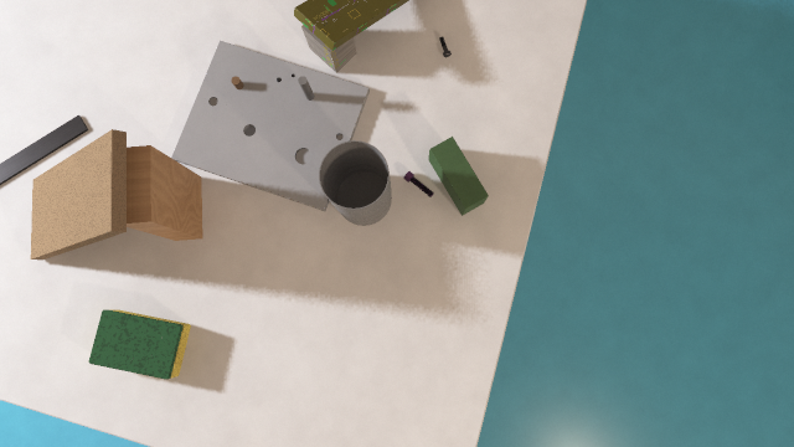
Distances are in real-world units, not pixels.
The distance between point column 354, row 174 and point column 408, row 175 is 70 mm.
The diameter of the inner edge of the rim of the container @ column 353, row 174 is 71 mm.
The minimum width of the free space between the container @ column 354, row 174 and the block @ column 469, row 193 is 60 mm.
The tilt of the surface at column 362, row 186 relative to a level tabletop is 0°.
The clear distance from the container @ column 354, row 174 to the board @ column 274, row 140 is 6 mm.
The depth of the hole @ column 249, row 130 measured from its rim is 9 mm.
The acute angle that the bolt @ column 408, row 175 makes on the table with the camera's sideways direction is 40°.
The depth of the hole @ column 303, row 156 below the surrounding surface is 5 mm.
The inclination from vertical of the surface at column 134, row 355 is 90°.
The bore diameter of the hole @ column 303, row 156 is 22 mm.
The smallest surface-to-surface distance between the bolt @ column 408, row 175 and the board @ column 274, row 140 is 80 mm.
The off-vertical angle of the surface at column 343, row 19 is 68°.
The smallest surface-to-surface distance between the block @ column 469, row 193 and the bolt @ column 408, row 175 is 16 mm.
